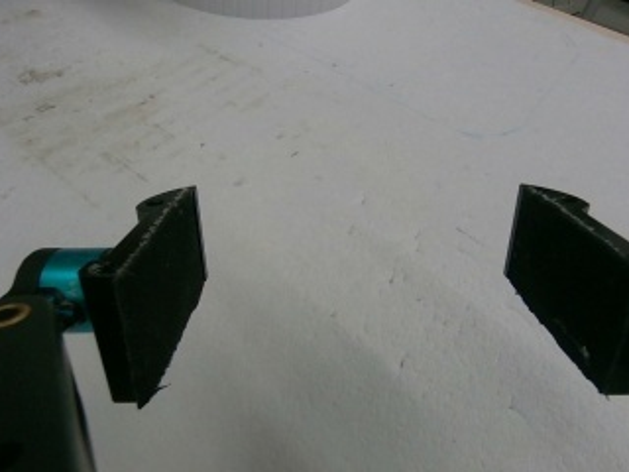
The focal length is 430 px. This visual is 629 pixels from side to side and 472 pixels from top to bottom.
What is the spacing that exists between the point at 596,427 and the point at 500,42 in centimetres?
26.3

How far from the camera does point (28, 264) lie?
83mm

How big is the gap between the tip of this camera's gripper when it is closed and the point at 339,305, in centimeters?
4.7

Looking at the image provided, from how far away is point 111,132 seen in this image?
203mm

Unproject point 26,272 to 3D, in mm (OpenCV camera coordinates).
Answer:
(-55, 7, 82)

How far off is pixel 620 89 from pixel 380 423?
10.84 inches

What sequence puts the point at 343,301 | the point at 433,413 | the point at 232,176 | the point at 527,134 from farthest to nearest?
the point at 527,134 > the point at 232,176 > the point at 343,301 > the point at 433,413

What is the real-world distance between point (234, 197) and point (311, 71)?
111 millimetres

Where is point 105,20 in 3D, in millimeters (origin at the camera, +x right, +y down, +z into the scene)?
(-133, -137, 272)

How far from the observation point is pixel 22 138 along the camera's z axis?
0.196 m

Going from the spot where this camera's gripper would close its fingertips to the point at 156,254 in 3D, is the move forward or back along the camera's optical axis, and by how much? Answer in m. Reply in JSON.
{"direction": "back", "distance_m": 0.026}

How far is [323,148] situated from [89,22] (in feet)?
0.598

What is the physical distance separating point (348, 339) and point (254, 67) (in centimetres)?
17.5

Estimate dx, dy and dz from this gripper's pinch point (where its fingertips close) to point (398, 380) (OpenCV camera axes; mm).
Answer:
(17, 41, 27)

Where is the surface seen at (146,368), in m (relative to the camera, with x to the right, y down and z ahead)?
(-0.031, 0.025, 0.080)

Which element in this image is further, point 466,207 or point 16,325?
point 466,207

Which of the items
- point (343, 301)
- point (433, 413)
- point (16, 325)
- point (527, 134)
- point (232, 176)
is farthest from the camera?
point (527, 134)

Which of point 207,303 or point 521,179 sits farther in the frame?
point 521,179

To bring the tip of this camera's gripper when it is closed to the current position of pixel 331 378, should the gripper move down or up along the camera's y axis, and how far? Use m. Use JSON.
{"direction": "down", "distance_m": 0.040}

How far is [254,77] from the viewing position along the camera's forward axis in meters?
0.243

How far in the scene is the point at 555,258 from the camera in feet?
0.303

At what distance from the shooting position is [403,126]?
22.6 centimetres

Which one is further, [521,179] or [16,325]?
[521,179]

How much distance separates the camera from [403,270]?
16.8cm

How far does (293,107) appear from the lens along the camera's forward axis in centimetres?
22.8

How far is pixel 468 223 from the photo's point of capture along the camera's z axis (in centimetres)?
18.7

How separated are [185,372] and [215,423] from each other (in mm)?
19
